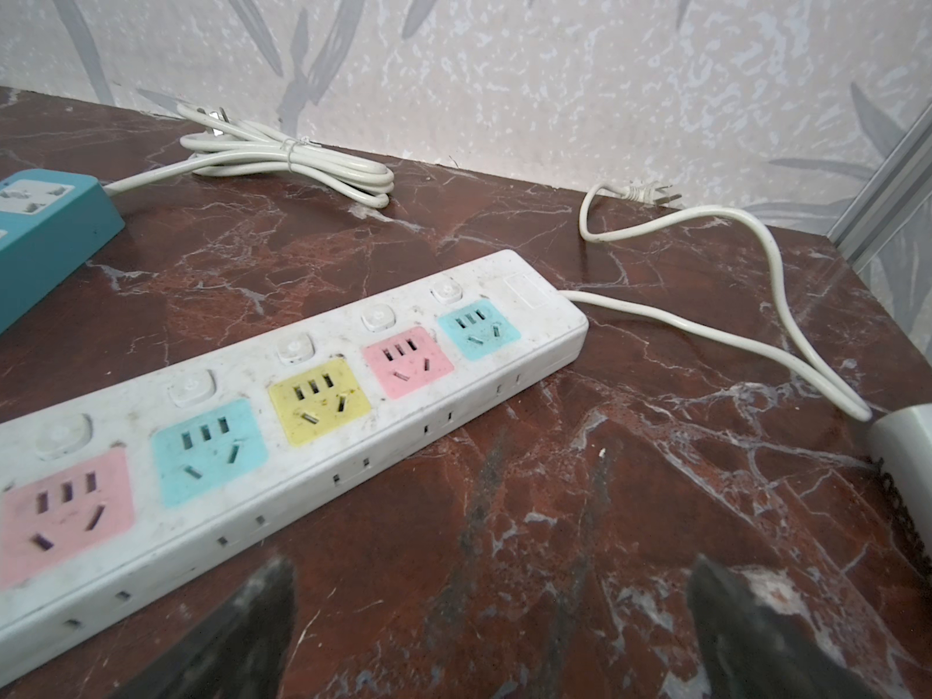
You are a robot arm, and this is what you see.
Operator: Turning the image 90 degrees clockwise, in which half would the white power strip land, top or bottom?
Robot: Top
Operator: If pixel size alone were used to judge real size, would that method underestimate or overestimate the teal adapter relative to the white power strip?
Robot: Underestimate
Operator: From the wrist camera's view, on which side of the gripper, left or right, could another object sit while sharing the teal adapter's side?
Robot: Left
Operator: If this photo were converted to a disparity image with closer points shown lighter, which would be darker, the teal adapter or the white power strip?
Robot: The teal adapter
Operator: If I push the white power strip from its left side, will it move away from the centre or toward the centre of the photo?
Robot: Toward the centre
